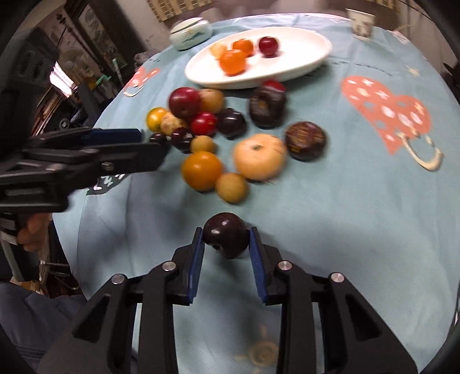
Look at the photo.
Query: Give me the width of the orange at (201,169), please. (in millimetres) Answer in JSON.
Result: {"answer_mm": 36}
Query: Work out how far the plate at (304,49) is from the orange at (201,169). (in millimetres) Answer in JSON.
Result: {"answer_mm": 285}
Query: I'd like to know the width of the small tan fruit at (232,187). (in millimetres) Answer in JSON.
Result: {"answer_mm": 27}
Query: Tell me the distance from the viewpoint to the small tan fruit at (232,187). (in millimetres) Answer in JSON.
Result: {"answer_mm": 144}
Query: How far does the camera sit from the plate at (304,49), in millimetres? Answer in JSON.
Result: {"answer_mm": 219}
